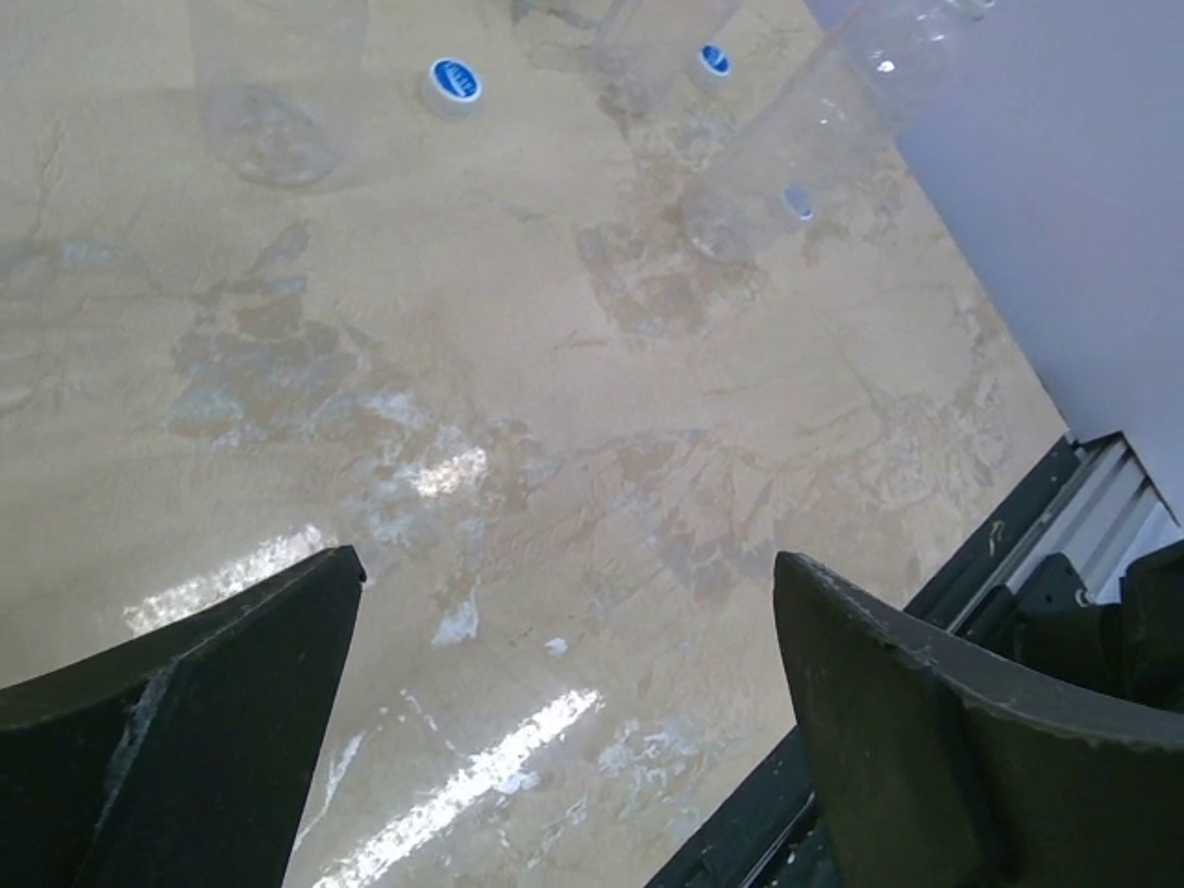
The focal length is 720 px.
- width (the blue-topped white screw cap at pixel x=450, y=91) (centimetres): 3.1
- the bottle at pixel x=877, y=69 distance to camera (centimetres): 34.8
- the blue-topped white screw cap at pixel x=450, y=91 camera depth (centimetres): 39.1
